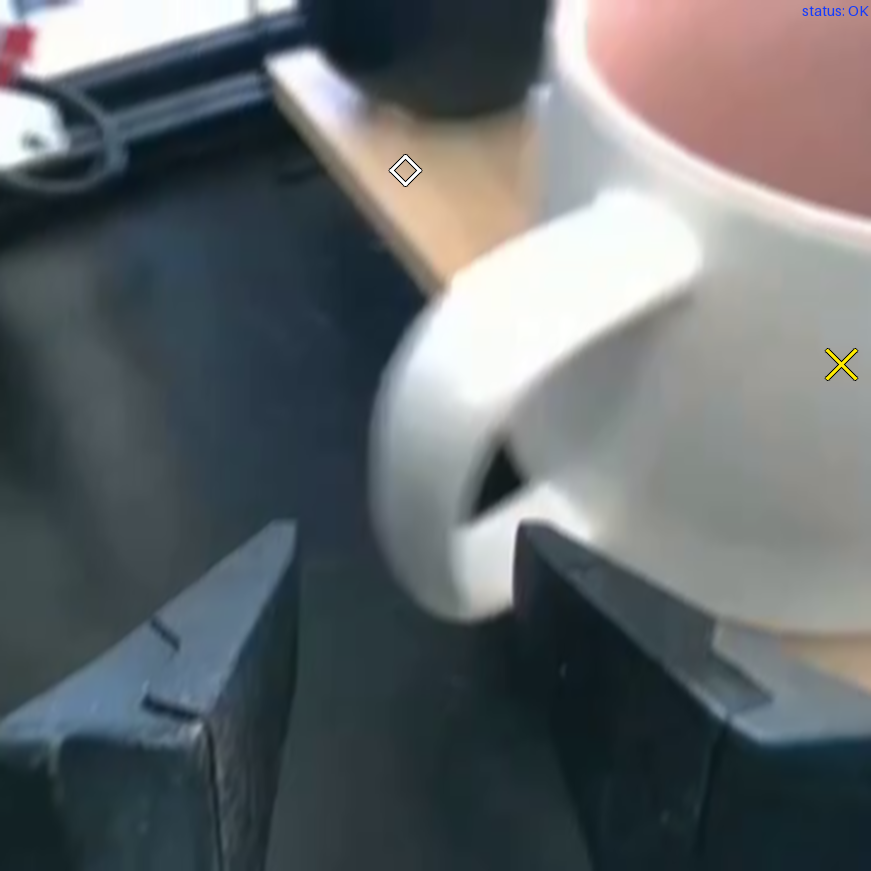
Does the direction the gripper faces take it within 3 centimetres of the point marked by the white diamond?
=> no
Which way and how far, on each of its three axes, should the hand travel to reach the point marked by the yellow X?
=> 4.3 centimetres right; 3.3 centimetres up; 1.2 centimetres back
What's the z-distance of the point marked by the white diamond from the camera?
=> approximately 24.2 centimetres
